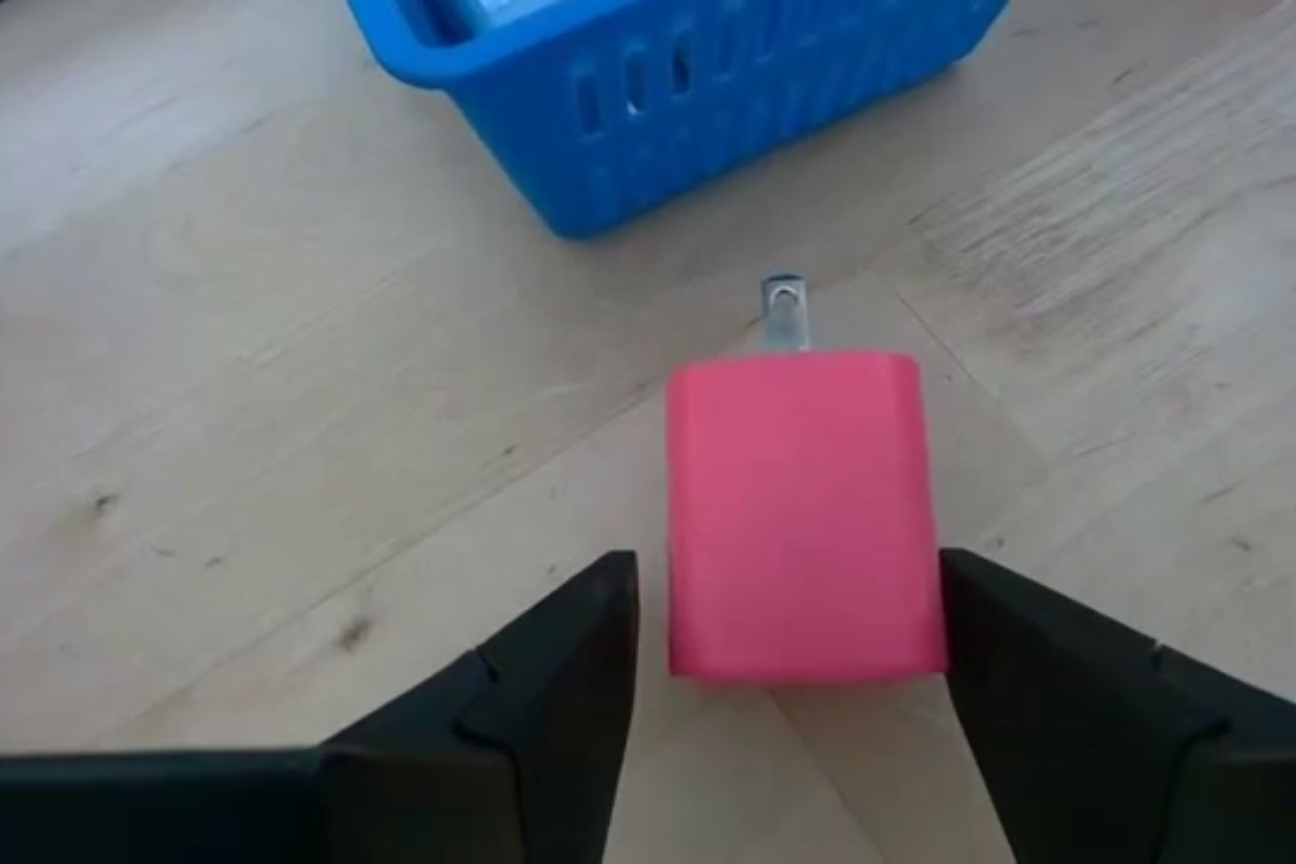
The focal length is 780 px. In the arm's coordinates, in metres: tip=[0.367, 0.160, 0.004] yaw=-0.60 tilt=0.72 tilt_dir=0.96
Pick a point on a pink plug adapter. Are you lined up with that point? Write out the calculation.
Pink plug adapter: at (807, 598)
Going straight down, the gripper lands at: (781, 576)
Error right in the image ≈ 0.000 m
Error up in the image ≈ -0.007 m
Image right, in the arm's axes = (cos(yaw), sin(yaw)) = (cos(-0.60), sin(-0.60)) = (0.825, -0.565)
Image up, in the arm's axes = (-sin(yaw), cos(yaw)) = (0.565, 0.825)
Move = error right · image right + error up · image up = 0.000 · (0.825, -0.565) + (-0.007) · (0.565, 0.825) = (-0.004, -0.006) m
Goal = tip + move = (0.367, 0.160) + (-0.004, -0.006) = (0.363, 0.154) m
Distance to move = √((-0.004)² + (-0.006)²) = 0.007 m
Lined up (within 0.02 m)? 0.007 < 0.02, so yes
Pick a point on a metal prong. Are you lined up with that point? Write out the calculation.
Metal prong: at (786, 296)
Going straight down, the gripper lands at: (781, 576)
Error right in the image ≈ 0.002 m
Error up in the image ≈ 0.049 m
Image right, in the arm's axes = (cos(yaw), sin(yaw)) = (cos(-0.60), sin(-0.60)) = (0.825, -0.565)
Image up, in the arm's axes = (-sin(yaw), cos(yaw)) = (0.565, 0.825)
Move = error right · image right + error up · image up = 0.002 · (0.825, -0.565) + 0.049 · (0.565, 0.825) = (0.029, 0.039) m
Goal = tip + move = (0.367, 0.160) + (0.029, 0.039) = (0.396, 0.199) m
Distance to move = √(0.029² + 0.039²) = 0.049 m
Lined up (within 0.02 m)? 0.049 ≥ 0.02, so no
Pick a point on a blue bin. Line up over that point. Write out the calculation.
Blue bin: at (620, 94)
Going straight down, the gripper lands at: (781, 576)
Error right in the image ≈ -0.023 m
Error up in the image ≈ 0.060 m
Image right, in the arm's axes = (cos(yaw), sin(yaw)) = (cos(-0.60), sin(-0.60)) = (0.825, -0.565)
Image up, in the arm's axes = (-sin(yaw), cos(yaw)) = (0.565, 0.825)
Move = error right · image right + error up · image up = -0.023 · (0.825, -0.565) + 0.060 · (0.565, 0.825) = (0.015, 0.062) m
Goal = tip + move = (0.367, 0.160) + (0.015, 0.062) = (0.382, 0.222) m
Distance to move = √(0.015² + 0.062²) = 0.064 m
Lined up already (within 0.02 m)? 0.064 ≥ 0.02, so no
